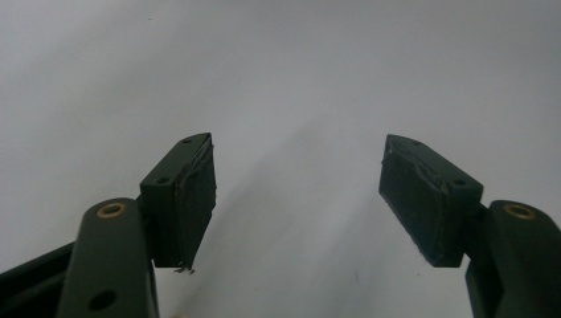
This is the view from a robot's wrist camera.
The surface at (384,280) or the surface at (450,129): which one is farther away from the camera? Answer in JSON.
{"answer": "surface at (450,129)"}
Distance from the surface at (516,58) to the surface at (384,280)? Use centimetres. No need to be exact. Answer in JSON.
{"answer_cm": 17}
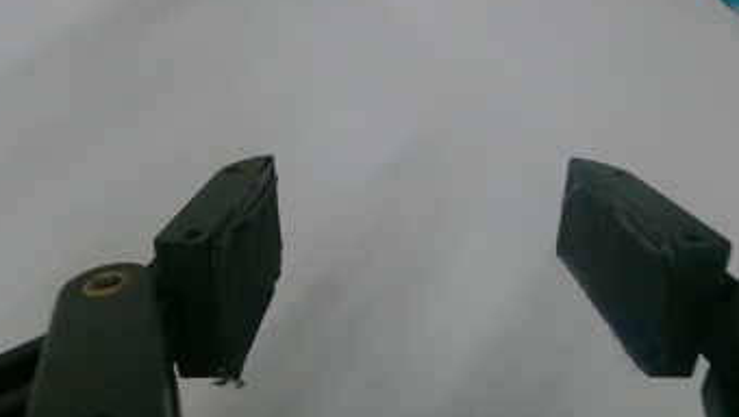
The surface at (348,22) or the surface at (453,378): which one is farther away from the camera? Answer in JSON.
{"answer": "surface at (348,22)"}
Distance from the surface at (357,363) to the surface at (55,374)? Use centimetres. No need to be exact. Answer in JSON.
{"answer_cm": 10}
